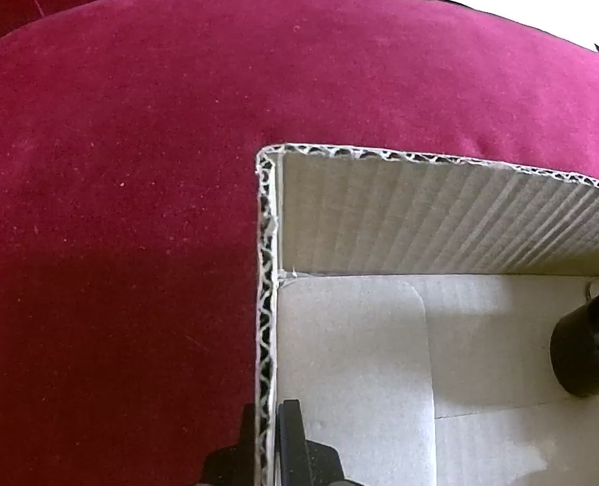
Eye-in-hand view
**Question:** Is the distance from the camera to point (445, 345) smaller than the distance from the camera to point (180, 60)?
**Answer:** yes

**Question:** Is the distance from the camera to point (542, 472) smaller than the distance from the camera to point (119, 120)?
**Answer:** yes

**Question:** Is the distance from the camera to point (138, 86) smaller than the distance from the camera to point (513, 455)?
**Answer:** no

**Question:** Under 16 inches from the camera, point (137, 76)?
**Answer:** yes

